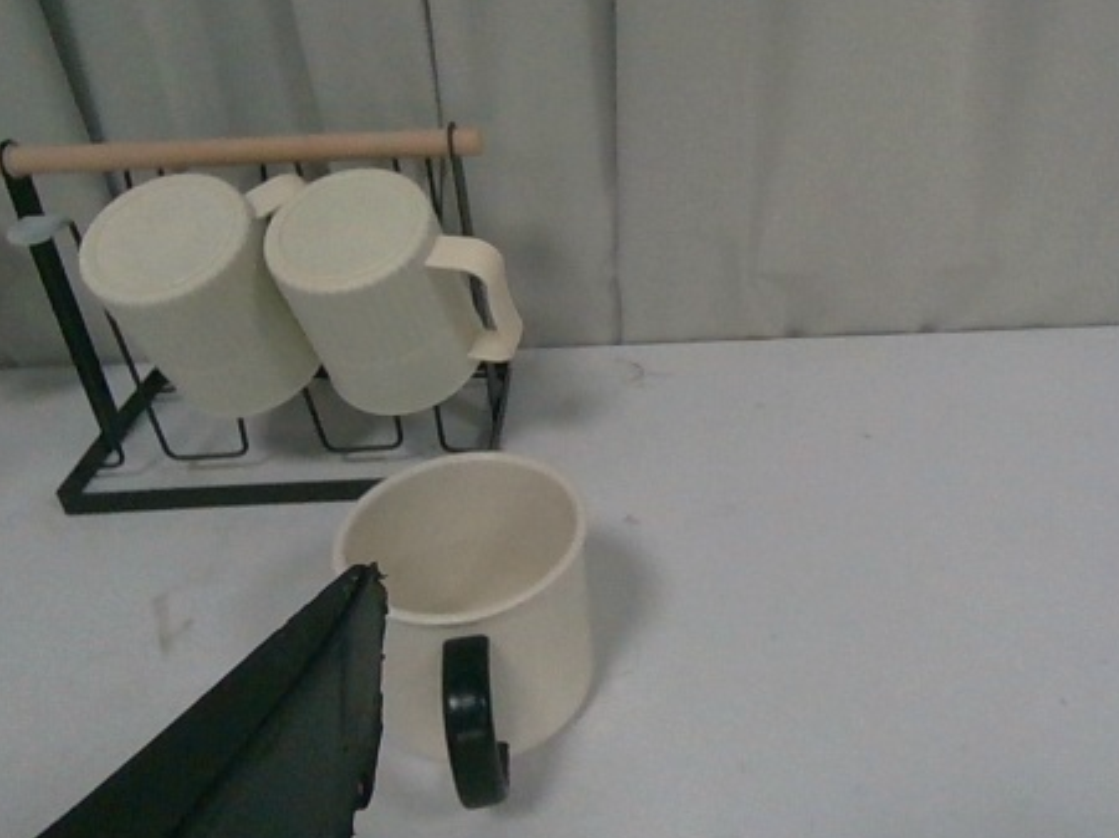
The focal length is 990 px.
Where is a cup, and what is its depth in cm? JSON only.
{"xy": [476, 533], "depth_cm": 42.3}
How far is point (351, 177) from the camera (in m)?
0.452
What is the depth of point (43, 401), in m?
0.609
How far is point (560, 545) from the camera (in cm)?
39.7
